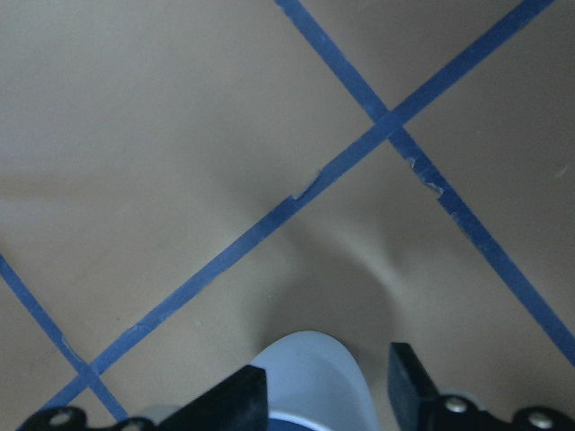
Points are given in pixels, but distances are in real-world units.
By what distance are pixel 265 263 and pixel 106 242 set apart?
0.099 metres

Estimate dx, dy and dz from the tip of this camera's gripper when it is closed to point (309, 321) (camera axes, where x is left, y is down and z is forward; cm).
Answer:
(0.2, 0.2, 7.4)

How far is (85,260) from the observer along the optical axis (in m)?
0.255

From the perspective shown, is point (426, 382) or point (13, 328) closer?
point (426, 382)

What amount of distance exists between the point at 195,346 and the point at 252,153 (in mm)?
120

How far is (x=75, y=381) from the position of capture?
0.265 metres

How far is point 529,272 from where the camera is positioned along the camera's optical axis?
0.699 ft

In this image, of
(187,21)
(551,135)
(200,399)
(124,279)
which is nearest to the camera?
(200,399)

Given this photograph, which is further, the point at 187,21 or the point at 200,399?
the point at 187,21

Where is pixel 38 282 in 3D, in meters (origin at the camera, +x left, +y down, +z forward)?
(0.160, 0.043, 0.262)

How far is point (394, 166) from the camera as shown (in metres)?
0.219

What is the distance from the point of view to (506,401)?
0.221 meters

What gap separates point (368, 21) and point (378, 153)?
6.7 cm

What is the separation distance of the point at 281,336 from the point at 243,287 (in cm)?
3.5

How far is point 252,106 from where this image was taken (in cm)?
22.9

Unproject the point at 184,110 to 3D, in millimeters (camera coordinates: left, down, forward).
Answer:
(61, -59, 236)

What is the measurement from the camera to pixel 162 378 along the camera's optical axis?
254 mm

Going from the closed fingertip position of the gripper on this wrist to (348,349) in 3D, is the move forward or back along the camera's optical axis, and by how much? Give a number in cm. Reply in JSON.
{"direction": "forward", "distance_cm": 7.2}

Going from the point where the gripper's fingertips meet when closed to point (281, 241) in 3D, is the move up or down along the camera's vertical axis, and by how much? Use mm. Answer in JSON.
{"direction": "up", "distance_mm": 43}

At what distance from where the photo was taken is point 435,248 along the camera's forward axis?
22.0 centimetres

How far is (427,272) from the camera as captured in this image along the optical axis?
0.222 meters

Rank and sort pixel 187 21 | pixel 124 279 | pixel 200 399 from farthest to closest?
pixel 124 279
pixel 187 21
pixel 200 399

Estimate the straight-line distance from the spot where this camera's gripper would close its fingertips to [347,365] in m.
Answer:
0.054

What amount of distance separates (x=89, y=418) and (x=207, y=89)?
0.220 metres

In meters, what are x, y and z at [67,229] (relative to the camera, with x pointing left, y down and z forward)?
(0.137, 0.009, 0.255)

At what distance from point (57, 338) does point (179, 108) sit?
0.544 feet
